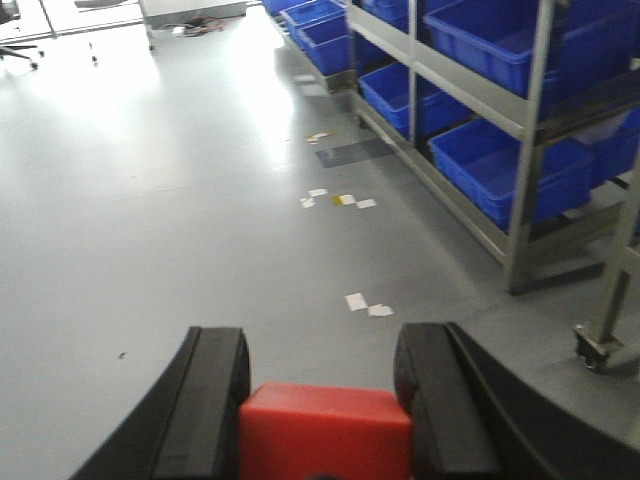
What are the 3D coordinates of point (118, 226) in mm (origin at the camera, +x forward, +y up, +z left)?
(1945, -10, 788)

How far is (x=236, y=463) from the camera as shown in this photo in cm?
9.1

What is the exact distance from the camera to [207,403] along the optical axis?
8.7 cm

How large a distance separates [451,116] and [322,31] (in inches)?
40.35

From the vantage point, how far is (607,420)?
1.12 metres

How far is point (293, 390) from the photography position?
106 millimetres

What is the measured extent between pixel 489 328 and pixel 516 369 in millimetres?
135

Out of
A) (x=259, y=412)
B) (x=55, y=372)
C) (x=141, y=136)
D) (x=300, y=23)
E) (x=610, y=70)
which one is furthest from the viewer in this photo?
(x=300, y=23)

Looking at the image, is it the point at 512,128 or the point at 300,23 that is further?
the point at 300,23

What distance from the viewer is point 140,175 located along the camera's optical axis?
2.27m

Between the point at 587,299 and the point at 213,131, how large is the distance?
1898mm

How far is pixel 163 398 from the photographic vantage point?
0.09 meters

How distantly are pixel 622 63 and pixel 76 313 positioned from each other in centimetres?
168.6

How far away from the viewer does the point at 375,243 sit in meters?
1.71

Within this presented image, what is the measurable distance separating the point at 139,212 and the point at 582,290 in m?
1.62

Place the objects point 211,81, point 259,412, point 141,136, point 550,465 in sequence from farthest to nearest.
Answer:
point 211,81, point 141,136, point 259,412, point 550,465

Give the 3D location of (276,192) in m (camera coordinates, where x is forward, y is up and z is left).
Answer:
(2.042, 0.130, 0.180)

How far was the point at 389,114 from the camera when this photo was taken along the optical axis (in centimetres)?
197.3

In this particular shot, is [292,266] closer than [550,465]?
No

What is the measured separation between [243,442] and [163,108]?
3053mm

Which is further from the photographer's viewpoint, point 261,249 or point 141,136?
point 141,136

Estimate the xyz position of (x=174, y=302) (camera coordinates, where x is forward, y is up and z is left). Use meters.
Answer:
(1.568, -0.249, 0.460)

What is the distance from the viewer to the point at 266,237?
1.80m
